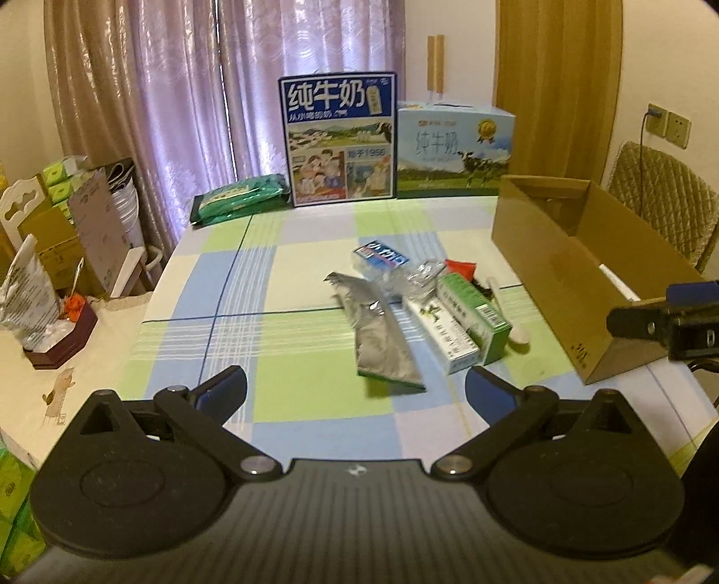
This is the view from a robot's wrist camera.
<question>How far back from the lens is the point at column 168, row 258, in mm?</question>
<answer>Its depth is about 1612 millimeters.</answer>
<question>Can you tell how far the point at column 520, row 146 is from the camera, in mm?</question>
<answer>About 796 millimeters from the camera.</answer>
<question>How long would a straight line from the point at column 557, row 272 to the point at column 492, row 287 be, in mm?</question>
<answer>Looks like 110 millimeters.</answer>
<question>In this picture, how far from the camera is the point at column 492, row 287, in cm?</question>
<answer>Roughly 46.9 centimeters from the viewpoint.</answer>
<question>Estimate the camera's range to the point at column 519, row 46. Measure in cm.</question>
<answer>I'd say 61.4 centimeters.</answer>
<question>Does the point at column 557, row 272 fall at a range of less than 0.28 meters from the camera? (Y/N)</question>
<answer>N</answer>
